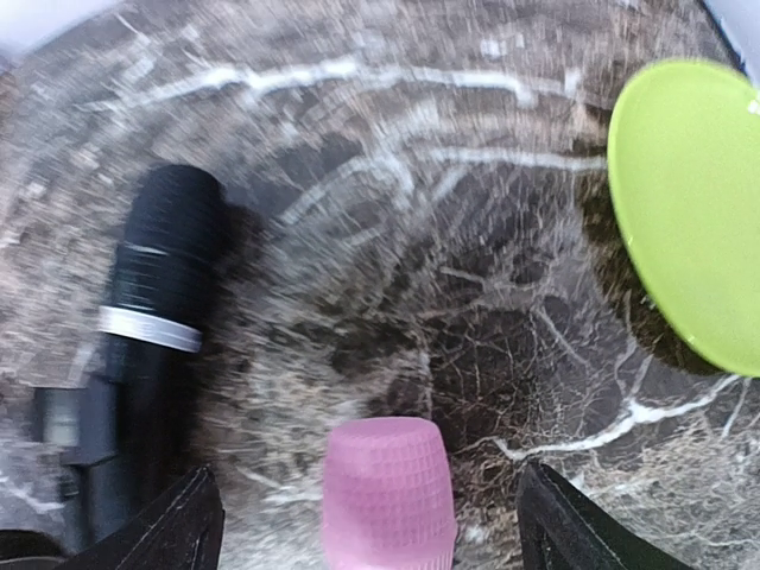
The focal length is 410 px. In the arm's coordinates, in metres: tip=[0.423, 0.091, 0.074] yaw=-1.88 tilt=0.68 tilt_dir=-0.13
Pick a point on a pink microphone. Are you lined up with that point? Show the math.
Pink microphone: pixel (388, 519)
Going straight down, the gripper lands at: (379, 475)
Offset right in the image ≈ 0.002 m
Offset up in the image ≈ -0.014 m
Image right, in the arm's axes = (cos(yaw), sin(yaw)) = (cos(-1.88), sin(-1.88)) = (-0.304, -0.953)
Image up, in the arm's axes = (-sin(yaw), cos(yaw)) = (0.953, -0.304)
Move = offset right * image right + offset up * image up = 0.002 * (-0.304, -0.953) + (-0.014) * (0.953, -0.304) = (-0.014, 0.002) m
Target = tip + move = (0.423, 0.091) + (-0.014, 0.002) = (0.409, 0.093) m
Distance to move = sqrt((-0.014)^2 + 0.002^2) = 0.014 m
Lined up (within 0.02 m)? 0.014 < 0.02, so yes
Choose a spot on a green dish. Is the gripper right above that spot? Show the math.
Green dish: pixel (684, 130)
Going straight down, the gripper lands at: (379, 475)
Offset right in the image ≈ 0.142 m
Offset up in the image ≈ 0.131 m
Image right, in the arm's axes = (cos(yaw), sin(yaw)) = (cos(-1.88), sin(-1.88)) = (-0.304, -0.953)
Image up, in the arm's axes = (-sin(yaw), cos(yaw)) = (0.953, -0.304)
Move = offset right * image right + offset up * image up = 0.142 * (-0.304, -0.953) + 0.131 * (0.953, -0.304) = (0.082, -0.175) m
Target = tip + move = (0.423, 0.091) + (0.082, -0.175) = (0.505, -0.084) m
Distance to move = sqrt(0.082^2 + (-0.175)^2) = 0.193 m
Lined up (within 0.02 m)? 0.193 >= 0.02, so no
